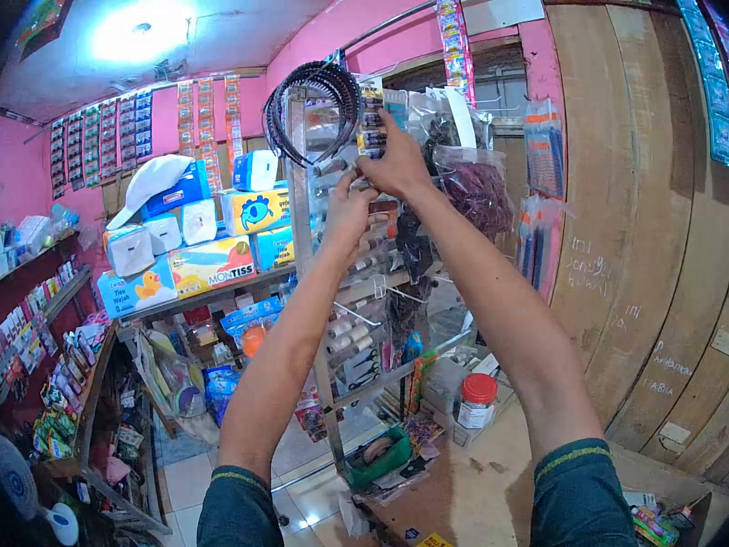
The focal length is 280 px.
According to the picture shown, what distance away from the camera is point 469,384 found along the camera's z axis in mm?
653

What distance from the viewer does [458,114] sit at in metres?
0.404

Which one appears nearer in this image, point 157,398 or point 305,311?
point 305,311

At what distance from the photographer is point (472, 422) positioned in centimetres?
63.8

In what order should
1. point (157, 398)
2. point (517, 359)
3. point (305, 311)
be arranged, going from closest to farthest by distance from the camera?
point (517, 359)
point (305, 311)
point (157, 398)

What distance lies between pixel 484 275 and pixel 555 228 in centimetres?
54.6

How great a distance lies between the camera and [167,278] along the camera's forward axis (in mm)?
490

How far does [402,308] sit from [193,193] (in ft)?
1.899

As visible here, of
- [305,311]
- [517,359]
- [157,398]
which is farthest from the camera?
[157,398]

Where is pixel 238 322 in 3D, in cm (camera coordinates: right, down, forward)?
(-32.7, 12.7, 66.3)

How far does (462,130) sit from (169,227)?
2.110ft

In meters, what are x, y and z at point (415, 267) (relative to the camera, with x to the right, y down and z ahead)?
(0.106, -0.012, 0.572)

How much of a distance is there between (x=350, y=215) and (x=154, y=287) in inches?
18.45

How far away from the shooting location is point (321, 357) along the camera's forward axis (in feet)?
1.730

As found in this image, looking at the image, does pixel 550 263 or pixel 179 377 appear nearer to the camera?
pixel 179 377

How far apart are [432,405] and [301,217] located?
0.667m

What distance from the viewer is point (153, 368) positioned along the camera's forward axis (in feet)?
1.736

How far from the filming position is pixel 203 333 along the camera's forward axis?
2.695 feet

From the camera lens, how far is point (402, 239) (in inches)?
22.52

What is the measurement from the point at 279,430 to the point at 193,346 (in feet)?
2.655

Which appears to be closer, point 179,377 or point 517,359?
point 517,359

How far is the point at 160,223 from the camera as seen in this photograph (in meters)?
0.508

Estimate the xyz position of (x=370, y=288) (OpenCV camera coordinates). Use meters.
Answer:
(0.011, 0.030, 0.558)
